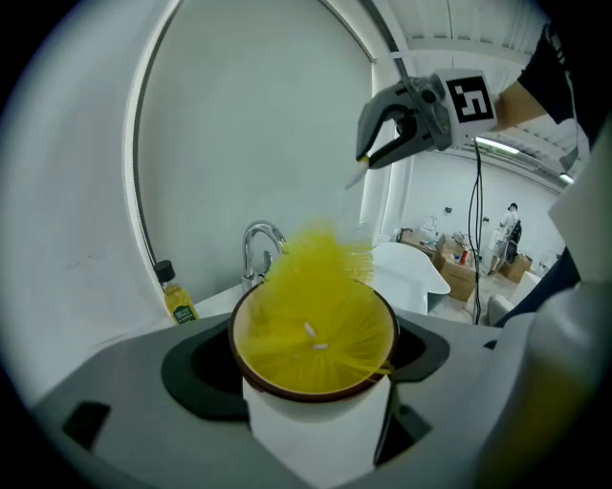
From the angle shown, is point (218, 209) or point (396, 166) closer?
point (218, 209)

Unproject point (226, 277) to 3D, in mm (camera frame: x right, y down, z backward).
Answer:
(-311, 135, -500)

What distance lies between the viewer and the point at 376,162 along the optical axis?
16.8cm

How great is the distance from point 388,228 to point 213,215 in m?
2.472

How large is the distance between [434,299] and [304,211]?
102.7 cm

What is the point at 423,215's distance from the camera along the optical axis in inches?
130.85

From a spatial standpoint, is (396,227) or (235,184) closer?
(235,184)

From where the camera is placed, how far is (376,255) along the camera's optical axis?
53.05 inches

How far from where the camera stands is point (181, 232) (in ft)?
1.155

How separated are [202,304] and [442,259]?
243.3 centimetres

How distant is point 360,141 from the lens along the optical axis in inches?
6.20

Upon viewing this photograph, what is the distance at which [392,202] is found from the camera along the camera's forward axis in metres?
2.082

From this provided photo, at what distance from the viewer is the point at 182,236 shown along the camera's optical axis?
1.170 feet

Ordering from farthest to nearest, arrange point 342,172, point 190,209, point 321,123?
point 342,172, point 321,123, point 190,209

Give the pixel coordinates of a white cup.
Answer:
[316,405]

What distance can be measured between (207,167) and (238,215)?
0.625 feet

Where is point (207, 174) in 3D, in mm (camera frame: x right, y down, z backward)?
(-307, -208, -364)

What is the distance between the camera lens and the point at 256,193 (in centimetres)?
51.3
